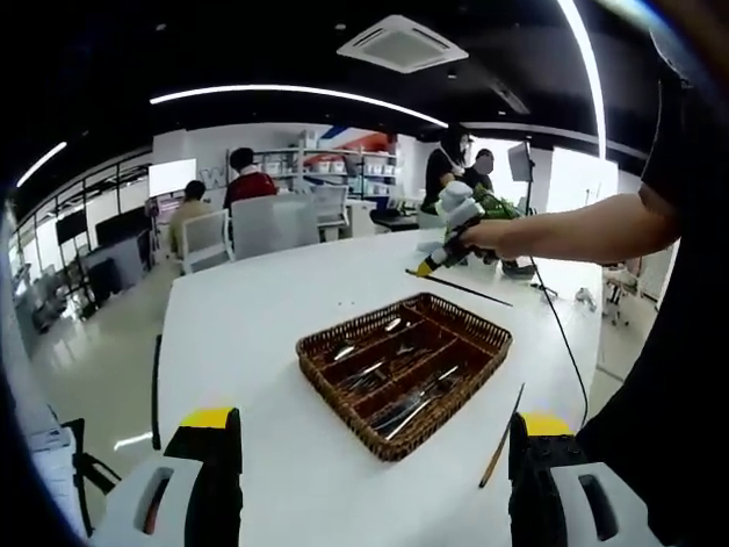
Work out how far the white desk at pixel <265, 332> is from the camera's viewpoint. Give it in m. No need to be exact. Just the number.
0.50

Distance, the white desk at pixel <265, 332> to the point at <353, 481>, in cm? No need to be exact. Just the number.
37

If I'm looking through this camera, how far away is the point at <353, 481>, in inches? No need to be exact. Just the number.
8

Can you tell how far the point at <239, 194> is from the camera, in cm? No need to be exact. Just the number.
181

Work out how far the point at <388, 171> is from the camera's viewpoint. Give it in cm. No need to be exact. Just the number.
533

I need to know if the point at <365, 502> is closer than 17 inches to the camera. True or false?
True

